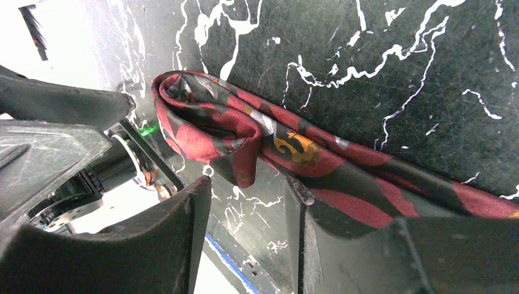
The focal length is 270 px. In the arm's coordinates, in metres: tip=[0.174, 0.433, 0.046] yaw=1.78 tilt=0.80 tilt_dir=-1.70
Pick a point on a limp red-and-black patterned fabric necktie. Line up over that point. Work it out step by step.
Limp red-and-black patterned fabric necktie: at (224, 127)
Spot straight below the gripper: (246, 181)
Gap right in the image: about -0.023 m
Gap up in the image: about 0.023 m
Image right, in the arm's axes = (cos(yaw), sin(yaw)) = (cos(1.78), sin(1.78)) = (-0.208, 0.978)
Image up, in the arm's axes = (-sin(yaw), cos(yaw)) = (-0.978, -0.208)
Move = gap right * image right + gap up * image up = -0.023 * (-0.208, 0.978) + 0.023 * (-0.978, -0.208) = (-0.018, -0.027) m
New position = tip + move = (0.174, 0.433) + (-0.018, -0.027) = (0.156, 0.406) m
Distance to move = sqrt((-0.018)^2 + (-0.027)^2) = 0.032 m
Lined up before moving (within 0.02 m)? 0.032 >= 0.02, so no
